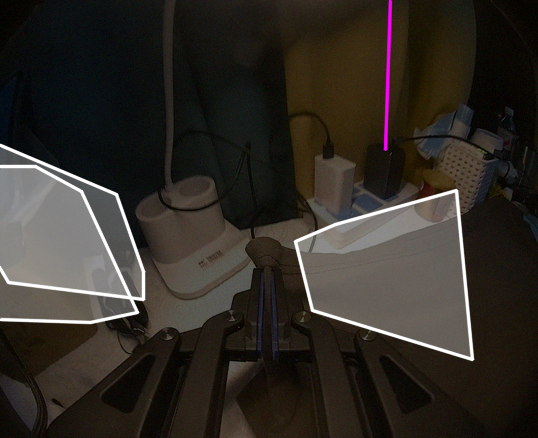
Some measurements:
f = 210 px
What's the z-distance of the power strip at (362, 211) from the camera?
It's about 8.9 inches away.
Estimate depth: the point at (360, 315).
Depth: 5.7 inches.
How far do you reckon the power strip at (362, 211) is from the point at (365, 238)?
About 1.2 inches, straight-line.
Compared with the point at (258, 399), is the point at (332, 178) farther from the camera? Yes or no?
Yes.
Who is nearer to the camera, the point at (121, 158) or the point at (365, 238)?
The point at (121, 158) is in front.
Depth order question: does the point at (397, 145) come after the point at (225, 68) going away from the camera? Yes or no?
Yes.
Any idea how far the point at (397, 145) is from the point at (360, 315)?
Around 8.3 inches, point to point.
